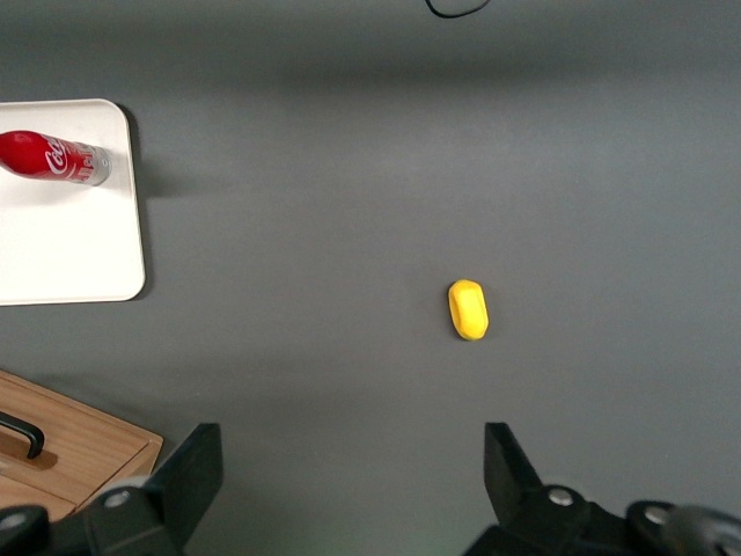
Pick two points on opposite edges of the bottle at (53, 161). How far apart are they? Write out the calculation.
Physical span: about 4.7 cm
Edges: (51, 179), (57, 138)
Apparent span = sqrt((57 - 51)^2 + (179 - 138)^2) = 41 px
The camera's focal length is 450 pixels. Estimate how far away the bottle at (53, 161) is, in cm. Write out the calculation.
Distance = focal length * physical span / apparent span = 450 * 4.7 / 41 = 51.6 cm
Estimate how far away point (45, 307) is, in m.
0.61
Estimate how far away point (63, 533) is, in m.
0.09
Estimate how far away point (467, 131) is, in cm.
58.6
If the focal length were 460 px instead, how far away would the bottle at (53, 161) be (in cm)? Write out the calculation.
Distance = focal length * physical span / apparent span = 460 * 4.7 / 41 = 52.7 cm
